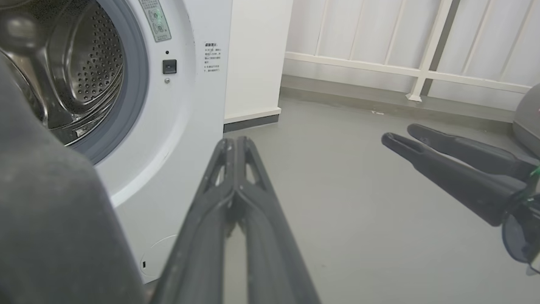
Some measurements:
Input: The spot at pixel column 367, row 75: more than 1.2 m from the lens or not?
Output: yes
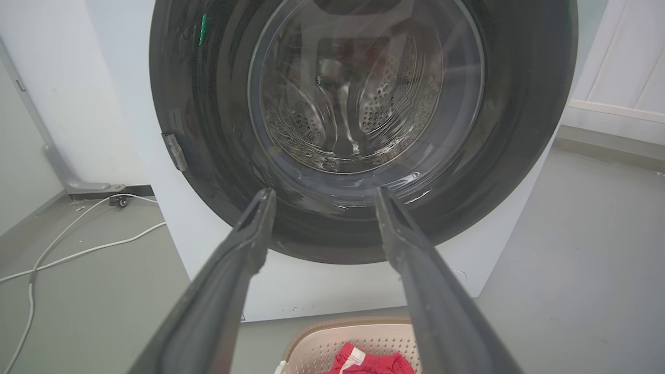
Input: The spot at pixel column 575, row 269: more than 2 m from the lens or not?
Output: no
